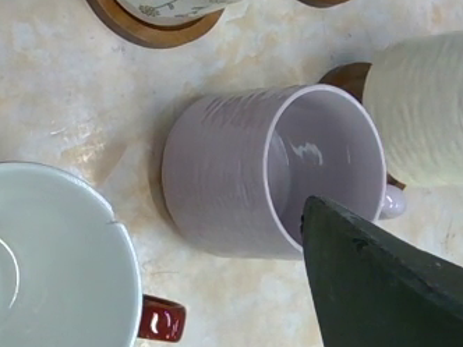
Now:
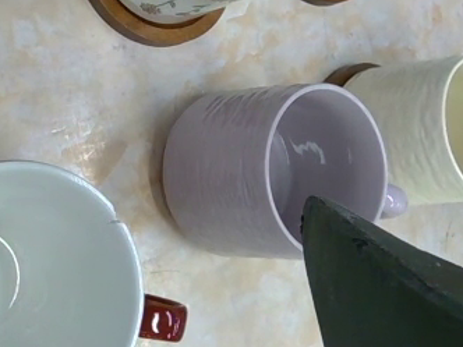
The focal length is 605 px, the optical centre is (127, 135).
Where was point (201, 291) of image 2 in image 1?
[201, 293]
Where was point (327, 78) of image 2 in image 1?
[322, 79]
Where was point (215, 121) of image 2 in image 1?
[214, 123]
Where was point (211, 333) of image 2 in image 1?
[211, 334]
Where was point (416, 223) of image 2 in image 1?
[417, 223]
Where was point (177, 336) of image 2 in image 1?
[176, 337]
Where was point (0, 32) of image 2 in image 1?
[0, 35]
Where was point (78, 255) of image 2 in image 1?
[77, 256]
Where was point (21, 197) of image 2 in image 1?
[20, 198]
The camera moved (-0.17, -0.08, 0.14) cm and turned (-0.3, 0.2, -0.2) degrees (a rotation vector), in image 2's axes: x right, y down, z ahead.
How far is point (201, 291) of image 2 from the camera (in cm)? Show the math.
In image 1: (201, 293)
Lens distortion: small
With the camera's turn undone = (201, 293) rotated by (0.3, -0.2, 0.2) degrees = (198, 290)
Disparity in x = 198 − 201 = -3 px, too small to triangulate
Estimated depth ≈ 37.8 cm
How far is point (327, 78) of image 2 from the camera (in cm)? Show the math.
In image 1: (322, 79)
Lens distortion: small
With the camera's turn undone = (322, 79) rotated by (0.3, -0.2, 0.2) degrees = (320, 77)
Disparity in x = 320 − 327 = -7 px, too small to triangulate
Estimated depth ≈ 44.5 cm
